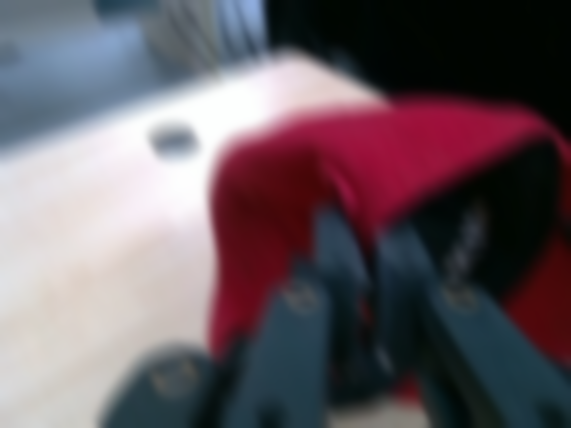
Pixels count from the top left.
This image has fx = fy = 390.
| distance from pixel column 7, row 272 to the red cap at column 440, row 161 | 33.2 cm. |
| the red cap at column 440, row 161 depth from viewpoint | 9.2 cm. |
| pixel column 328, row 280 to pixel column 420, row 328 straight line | 2.0 cm. |
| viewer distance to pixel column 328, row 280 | 7.8 cm. |
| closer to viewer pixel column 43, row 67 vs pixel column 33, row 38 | Pixel column 33, row 38. |
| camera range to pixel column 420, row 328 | 7.5 cm. |
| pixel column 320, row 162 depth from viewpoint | 11.5 cm. |
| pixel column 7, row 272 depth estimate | 30.8 cm. |
